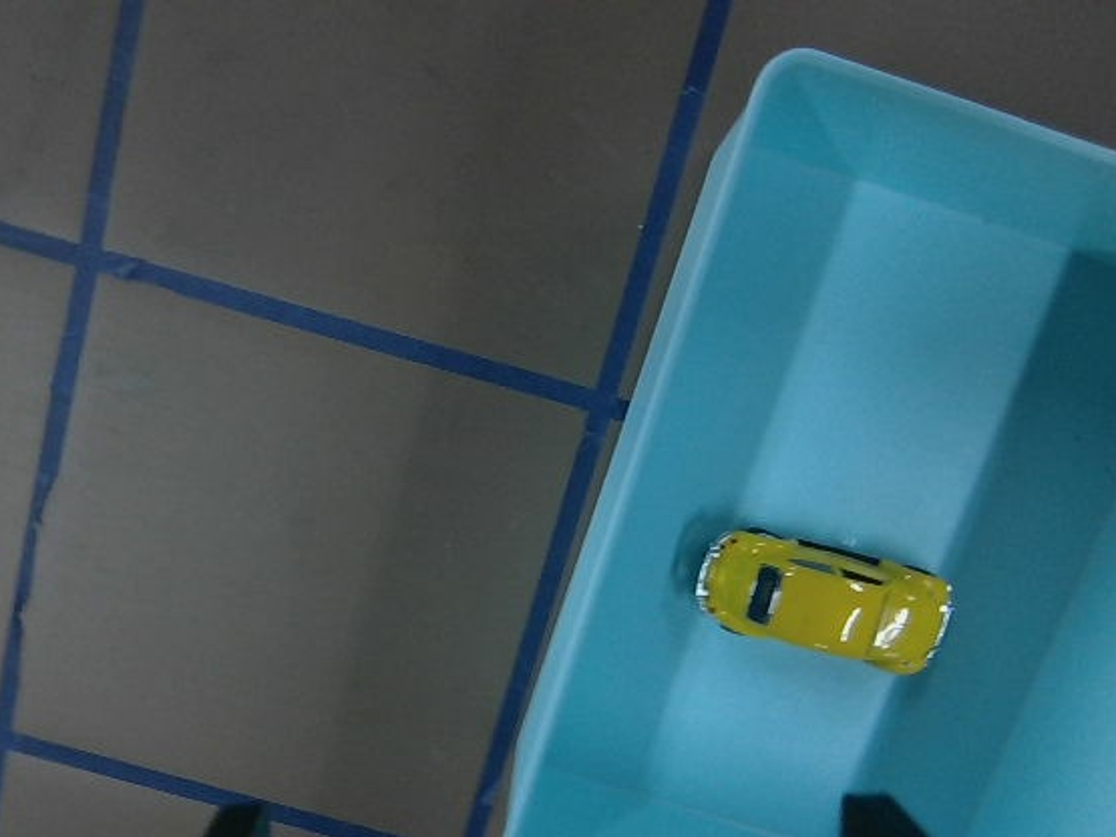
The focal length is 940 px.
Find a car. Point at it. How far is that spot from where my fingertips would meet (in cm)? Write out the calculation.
Where the fingertips would meet: at (549, 820), depth ≈ 16.0 cm
Car: at (835, 602), depth ≈ 40.0 cm
Ahead = object depth − fingertip depth = 40.0 − 16.0 = 24.0 cm
Right of the fingertips ≈ 14.0 cm
Down from the fingertips ≈ -0.7 cm
Distance = √(ahead² + right² + down²) = √(24.0² + 14.0² + (-0.7)²) = 27.8 cm
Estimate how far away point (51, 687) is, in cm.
46.1
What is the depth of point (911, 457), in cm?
42.2
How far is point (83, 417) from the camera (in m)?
0.434
